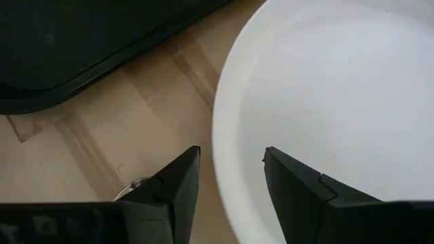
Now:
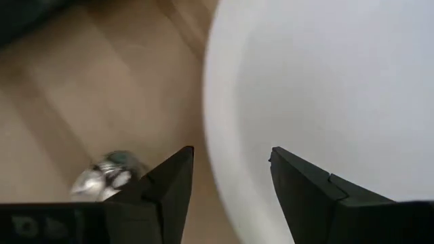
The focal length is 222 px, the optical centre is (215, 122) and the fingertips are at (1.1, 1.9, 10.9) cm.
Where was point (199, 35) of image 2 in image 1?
[208, 87]
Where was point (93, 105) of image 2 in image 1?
[125, 139]
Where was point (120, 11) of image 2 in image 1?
[148, 70]
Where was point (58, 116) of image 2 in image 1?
[97, 149]
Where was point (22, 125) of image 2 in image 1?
[69, 156]
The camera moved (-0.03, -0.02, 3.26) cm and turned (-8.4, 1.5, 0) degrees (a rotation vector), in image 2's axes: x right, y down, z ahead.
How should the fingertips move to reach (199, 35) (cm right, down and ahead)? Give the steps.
In image 1: (208, 87)
Lens distortion: small
Without the rotation = (208, 87) rotated by (8.4, -1.5, 0) degrees = (202, 53)
Shift in y = 53 - 35 = 18 px
Pixels from centre = 53 - 122 = -69 px
Depth = (focal length × move down - pixels from centre × move ahead) / shift = (222 × (-0.02) - (-69) × 3.26) / 18 = (-4.44 - (-224.94)) / 18 = 220.5 / 18 = 12.2 cm
Right of the camera = (x - centre x) × depth / focal length = (199 - 215) × 12.2 / 222 = -0.9 cm
Down from the camera = (y - centre y) × depth / focal length = (35 - 122) × 12.2 / 222 = -4.8 cm
Offset = (right, down, depth) - fingertips = (-0.9, -4.8, 12.2) - (1.1, 1.9, 10.9) = (-2.0, -6.7, 1.3) cm
If I closed now, would that point be between the fingertips? no
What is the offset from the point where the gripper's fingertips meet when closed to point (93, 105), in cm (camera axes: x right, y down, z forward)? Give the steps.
In image 1: (125, 139)
Lens distortion: small
Without the rotation = (125, 139) rotated by (8.4, -1.5, 0) degrees = (118, 106)
Shift in x = 118 - 93 = 25 px
Pixels from centre = 118 - 215 = -97 px
Depth = (focal length × move right - pixels from centre × move ahead) / shift = (222 × (-0.03) - (-97) × 3.26) / 25 = (-6.66 - (-316.22)) / 25 = 309.56 / 25 = 12.4 cm
Right of the camera = (x - centre x) × depth / focal length = (93 - 215) × 12.4 / 222 = -6.8 cm
Down from the camera = (y - centre y) × depth / focal length = (105 - 122) × 12.4 / 222 = -0.9 cm
Offset = (right, down, depth) - fingertips = (-6.8, -0.9, 12.4) - (1.1, 1.9, 10.9) = (-7.9, -2.8, 1.5) cm
If I closed now, would that point be between the fingertips? no
